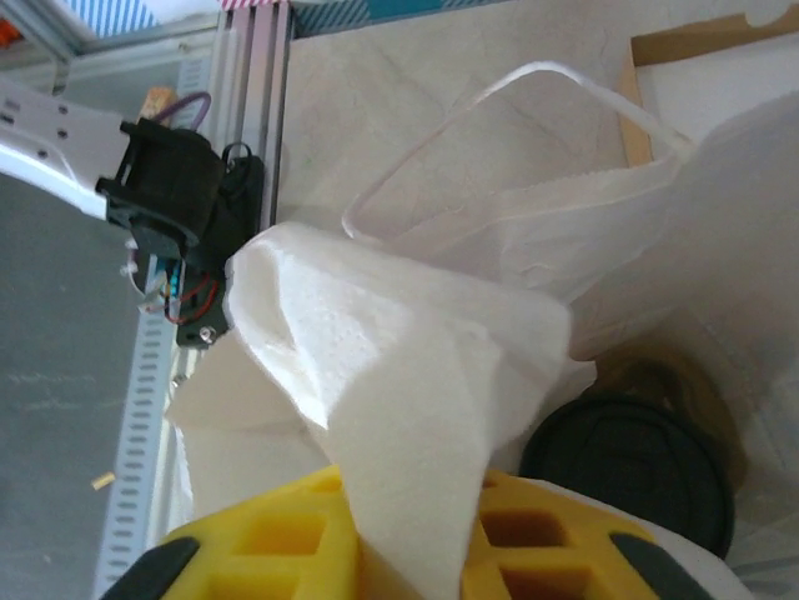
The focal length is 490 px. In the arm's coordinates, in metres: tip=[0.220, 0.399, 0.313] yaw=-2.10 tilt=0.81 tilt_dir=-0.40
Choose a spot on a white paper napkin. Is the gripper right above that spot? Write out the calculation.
White paper napkin: at (400, 363)
Where the gripper would land: (401, 487)
Offset right in the picture ≈ 0.004 m
Offset up in the picture ≈ 0.017 m
Picture right, in the arm's axes = (cos(yaw), sin(yaw)) = (cos(-2.10), sin(-2.10)) = (-0.505, -0.863)
Picture up, in the arm's axes = (-sin(yaw), cos(yaw)) = (0.863, -0.505)
Move = offset right · picture right + offset up · picture up = 0.004 · (-0.505, -0.863) + 0.017 · (0.863, -0.505) = (0.013, -0.012) m
New position = tip + move = (0.220, 0.399) + (0.013, -0.012) = (0.233, 0.387) m
Length of the move = √(0.013² + (-0.012)²) = 0.018 m
Lined up (within 0.02 m)? 0.018 < 0.02, so yes
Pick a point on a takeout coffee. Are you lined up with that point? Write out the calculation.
Takeout coffee: at (631, 463)
Where the gripper would land: (401, 487)
Offset right in the picture ≈ 0.083 m
Offset up in the picture ≈ 0.007 m
Picture right, in the arm's axes = (cos(yaw), sin(yaw)) = (cos(-2.10), sin(-2.10)) = (-0.505, -0.863)
Picture up, in the arm's axes = (-sin(yaw), cos(yaw)) = (0.863, -0.505)
Move = offset right · picture right + offset up · picture up = 0.083 · (-0.505, -0.863) + 0.007 · (0.863, -0.505) = (-0.036, -0.075) m
New position = tip + move = (0.220, 0.399) + (-0.036, -0.075) = (0.184, 0.324) m
Length of the move = √((-0.036)² + (-0.075)²) = 0.083 m
Lined up (within 0.02 m)? 0.083 ≥ 0.02, so no
